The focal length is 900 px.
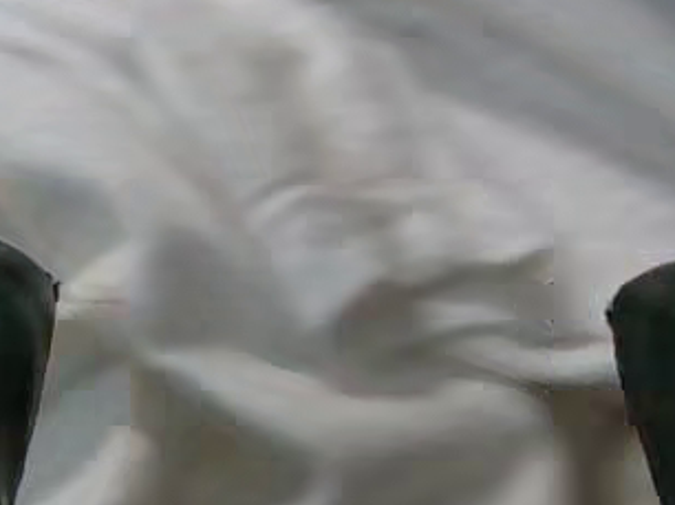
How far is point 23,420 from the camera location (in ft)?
0.287

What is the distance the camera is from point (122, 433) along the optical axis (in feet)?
0.379

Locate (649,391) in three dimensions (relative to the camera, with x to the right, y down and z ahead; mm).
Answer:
(33, 15, 99)

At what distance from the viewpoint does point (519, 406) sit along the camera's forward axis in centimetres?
11.7

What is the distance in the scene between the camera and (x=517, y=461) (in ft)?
0.375

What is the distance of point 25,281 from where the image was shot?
9.2 centimetres

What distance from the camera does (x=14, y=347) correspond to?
84 mm

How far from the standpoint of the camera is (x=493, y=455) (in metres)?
0.115

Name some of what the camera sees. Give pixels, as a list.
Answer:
- cloth (316, 199)

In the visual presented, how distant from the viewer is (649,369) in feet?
0.324
